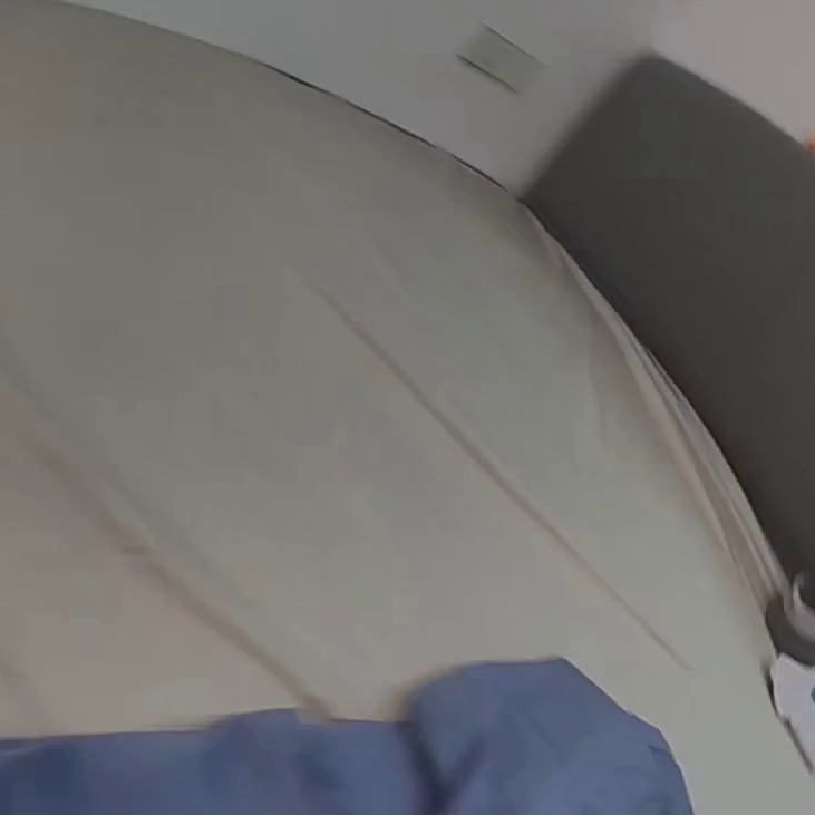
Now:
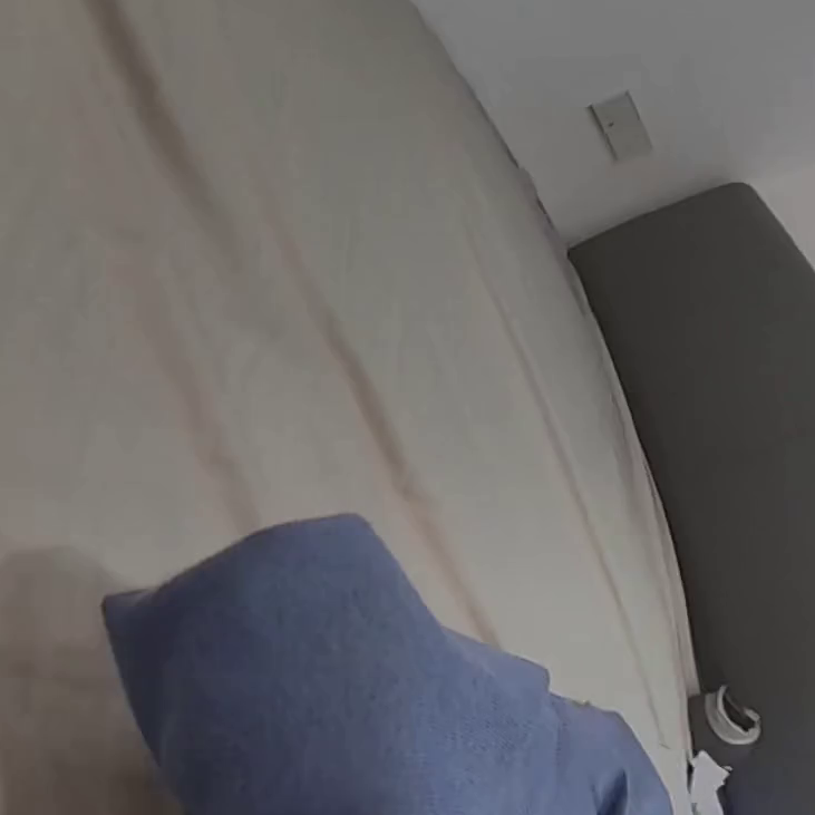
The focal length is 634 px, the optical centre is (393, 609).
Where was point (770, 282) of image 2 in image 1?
[713, 137]
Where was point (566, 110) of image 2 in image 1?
[442, 73]
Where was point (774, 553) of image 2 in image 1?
out of view
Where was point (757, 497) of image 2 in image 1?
[781, 361]
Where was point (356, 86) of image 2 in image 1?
[112, 200]
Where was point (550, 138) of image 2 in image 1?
[446, 104]
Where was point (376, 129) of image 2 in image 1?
[136, 229]
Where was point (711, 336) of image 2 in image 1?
[679, 217]
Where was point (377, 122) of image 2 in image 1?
[138, 220]
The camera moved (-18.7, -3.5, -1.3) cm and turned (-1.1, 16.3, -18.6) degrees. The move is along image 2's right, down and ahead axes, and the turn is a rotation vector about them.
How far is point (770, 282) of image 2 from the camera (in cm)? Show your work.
Match in image 1: (713, 137)
Lens distortion: too large to triangulate
Estimated depth ≈ 104.5 cm
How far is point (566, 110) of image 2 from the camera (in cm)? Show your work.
Match in image 1: (442, 73)
Lens distortion: too large to triangulate
Estimated depth ≈ 104.5 cm
